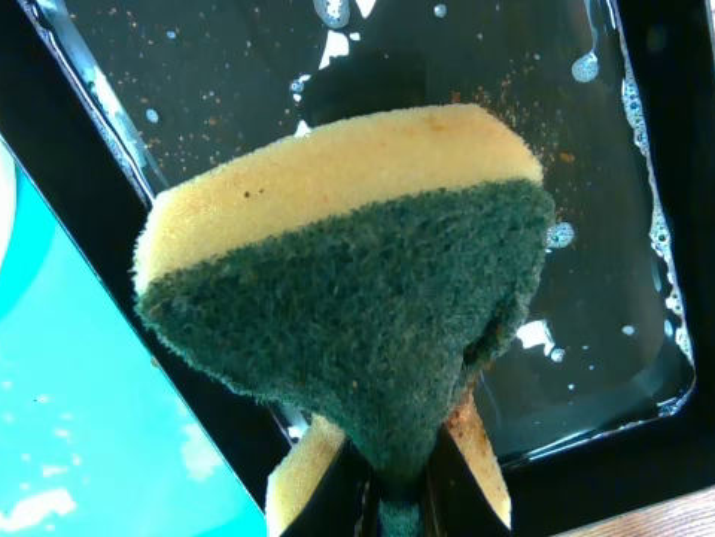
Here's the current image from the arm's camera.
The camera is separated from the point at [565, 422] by 20.9cm.
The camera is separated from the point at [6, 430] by 22.3cm.
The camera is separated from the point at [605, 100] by 16.1cm.
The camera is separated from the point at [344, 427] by 7.3cm.
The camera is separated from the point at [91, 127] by 17.0cm.
